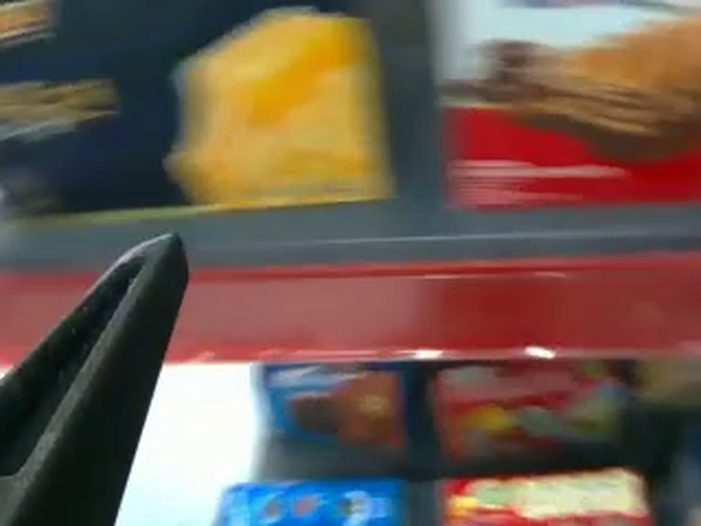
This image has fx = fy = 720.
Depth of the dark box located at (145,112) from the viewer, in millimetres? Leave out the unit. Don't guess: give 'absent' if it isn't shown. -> 264
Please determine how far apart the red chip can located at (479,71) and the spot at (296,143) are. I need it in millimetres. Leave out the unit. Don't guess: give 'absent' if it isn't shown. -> absent
